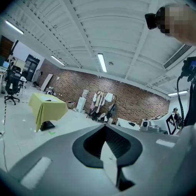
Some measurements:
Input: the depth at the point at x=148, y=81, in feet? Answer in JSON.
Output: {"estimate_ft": 8.3}
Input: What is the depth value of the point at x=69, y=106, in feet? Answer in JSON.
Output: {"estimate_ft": 10.5}
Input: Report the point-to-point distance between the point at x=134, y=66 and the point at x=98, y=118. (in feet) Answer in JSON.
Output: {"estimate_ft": 9.5}
